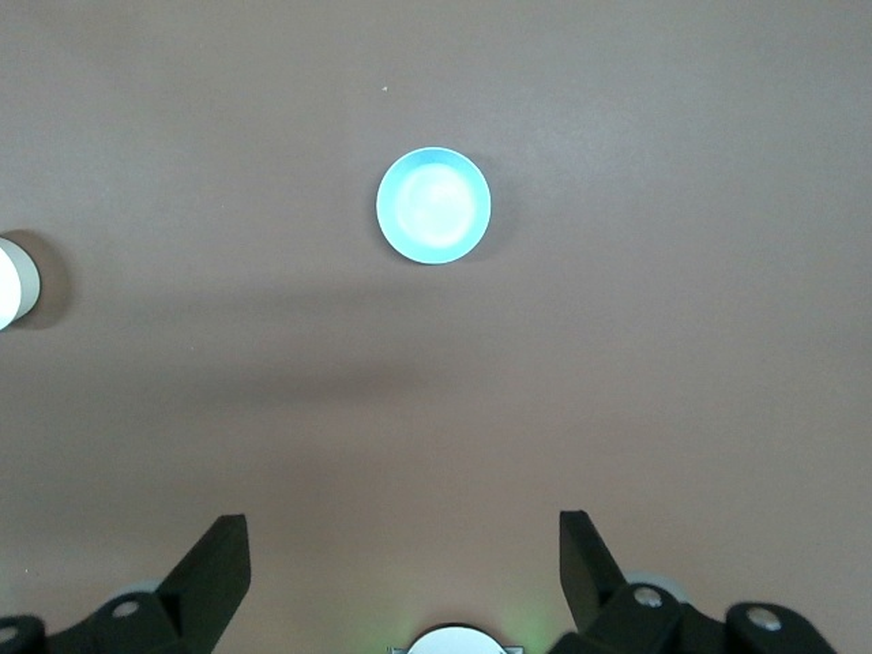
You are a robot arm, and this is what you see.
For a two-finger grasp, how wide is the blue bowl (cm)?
Around 12.4 cm across.
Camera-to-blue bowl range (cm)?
Roughly 58.8 cm from the viewpoint.
